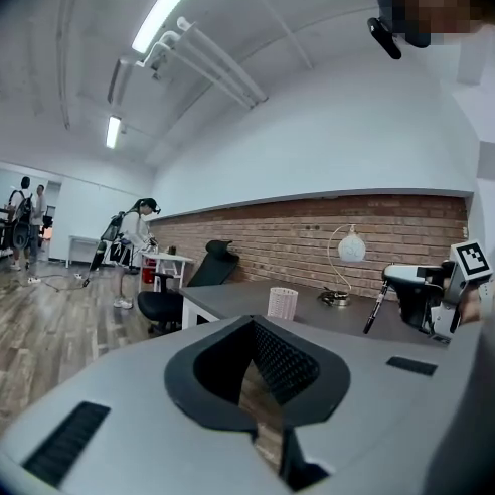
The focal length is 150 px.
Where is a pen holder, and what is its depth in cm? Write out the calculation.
Location: (281, 304)
Edges: (269, 300), (296, 305)
Apparent size = sqrt((296 - 269)^2 + (305 - 300)^2) = 27 px
Physical size ≈ 8.3 cm
Depth = focal length * physical size / apparent size = 150 * 8.3 / 27 = 46.1 cm
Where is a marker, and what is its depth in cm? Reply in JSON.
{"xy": [375, 309], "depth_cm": 21.4}
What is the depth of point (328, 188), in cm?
95.6
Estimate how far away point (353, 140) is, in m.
0.85
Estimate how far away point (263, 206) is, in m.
1.46
